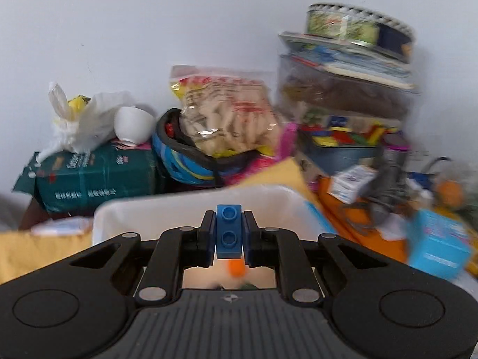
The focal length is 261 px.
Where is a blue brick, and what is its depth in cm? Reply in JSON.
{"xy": [228, 231], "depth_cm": 12.2}
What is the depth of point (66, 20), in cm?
44.3
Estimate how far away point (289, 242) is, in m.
0.09
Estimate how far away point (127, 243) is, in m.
0.09
